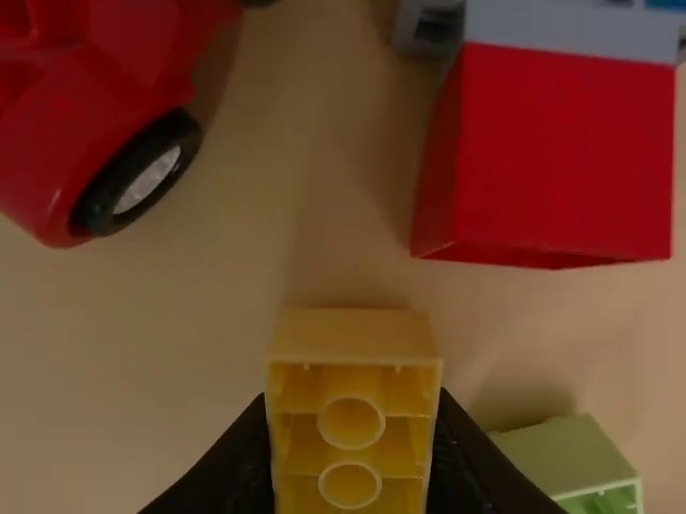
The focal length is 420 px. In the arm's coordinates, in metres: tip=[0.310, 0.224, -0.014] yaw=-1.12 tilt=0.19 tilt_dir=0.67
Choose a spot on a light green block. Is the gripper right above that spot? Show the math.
Light green block: pixel (568, 462)
Spot straight below the gripper: (354, 412)
Gap right in the picture ≈ 0.045 m
Gap up in the picture ≈ -0.007 m
Picture right, in the arm's axes = (cos(yaw), sin(yaw)) = (cos(-1.12), sin(-1.12)) = (0.436, -0.900)
Picture up, in the arm's axes = (-sin(yaw), cos(yaw)) = (0.900, 0.436)
Move = gap right × picture right + gap up × picture up = 0.045 × (0.436, -0.900) + (-0.007) × (0.900, 0.436) = (0.013, -0.044) m
New position = tip + move = (0.310, 0.224) + (0.013, -0.044) = (0.323, 0.180) m
Length of the move = √(0.013² + (-0.044)²) = 0.046 m
Lined up (within 0.02 m)? 0.046 ≥ 0.02, so no
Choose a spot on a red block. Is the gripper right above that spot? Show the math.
Red block: pixel (557, 155)
Spot straight below the gripper: (354, 412)
Gap right in the picture ≈ 0.030 m
Gap up in the picture ≈ 0.058 m
Picture right, in the arm's axes = (cos(yaw), sin(yaw)) = (cos(-1.12), sin(-1.12)) = (0.436, -0.900)
Picture up, in the arm's axes = (-sin(yaw), cos(yaw)) = (0.900, 0.436)
Move = gap right × picture right + gap up × picture up = 0.030 × (0.436, -0.900) + 0.058 × (0.900, 0.436) = (0.065, -0.002) m
New position = tip + move = (0.310, 0.224) + (0.065, -0.002) = (0.375, 0.222) m
Length of the move = √(0.065² + (-0.002)²) = 0.065 m
Lined up (within 0.02 m)? 0.065 ≥ 0.02, so no
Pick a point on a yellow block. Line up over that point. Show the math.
Yellow block: pixel (354, 337)
Spot straight below the gripper: (354, 412)
Gap right in the picture ≈ 0.000 m
Gap up in the picture ≈ 0.023 m
Picture right, in the arm's axes = (cos(yaw), sin(yaw)) = (cos(-1.12), sin(-1.12)) = (0.436, -0.900)
Picture up, in the arm's axes = (-sin(yaw), cos(yaw)) = (0.900, 0.436)
Move = gap right × picture right + gap up × picture up = 0.000 × (0.436, -0.900) + 0.023 × (0.900, 0.436) = (0.021, 0.010) m
New position = tip + move = (0.310, 0.224) + (0.021, 0.010) = (0.331, 0.234) m
Length of the move = √(0.021² + 0.010²) = 0.023 m
Lined up to begin with (within 0.02 m)? 0.023 ≥ 0.02, so no
